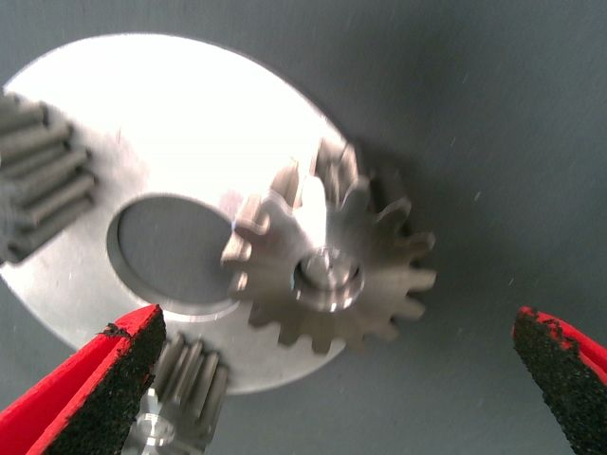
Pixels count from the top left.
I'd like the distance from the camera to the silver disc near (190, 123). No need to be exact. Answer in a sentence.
In camera coordinates, the silver disc near (190, 123) has a depth of 0.10 m.
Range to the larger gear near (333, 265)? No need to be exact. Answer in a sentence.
The depth of the larger gear near (333, 265) is 0.09 m.
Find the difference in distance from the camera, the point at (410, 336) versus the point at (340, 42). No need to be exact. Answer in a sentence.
In this image, the point at (410, 336) is behind the point at (340, 42) by roughly 0.05 m.
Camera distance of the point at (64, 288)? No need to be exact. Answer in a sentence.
Relative to the camera, the point at (64, 288) sits at a depth of 0.13 m.
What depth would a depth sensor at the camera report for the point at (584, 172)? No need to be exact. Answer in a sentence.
The z-distance from the camera to the point at (584, 172) is 0.11 m.
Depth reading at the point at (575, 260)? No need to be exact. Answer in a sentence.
Looking through the camera, the point at (575, 260) is about 0.12 m away.
